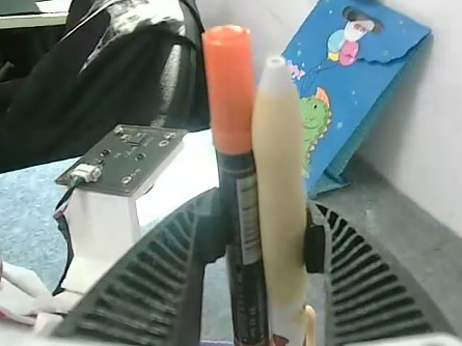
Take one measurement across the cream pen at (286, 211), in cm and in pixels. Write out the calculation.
True size: about 1.1 cm
Endpoints: (260, 213), (305, 210)
Apparent size = sqrt((305 - 260)^2 + (213 - 210)^2) = 45 px
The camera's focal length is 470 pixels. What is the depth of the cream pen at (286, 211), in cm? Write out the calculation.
Distance from the camera = focal length * true size / apparent size = 470 * 1.1 / 45 = 11.5 cm
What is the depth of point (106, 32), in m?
0.70
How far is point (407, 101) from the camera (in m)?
0.61
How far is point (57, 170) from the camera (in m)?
0.57
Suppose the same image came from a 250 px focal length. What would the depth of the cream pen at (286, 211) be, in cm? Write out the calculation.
Distance from the camera = focal length * true size / apparent size = 250 * 1.1 / 45 = 6.1 cm
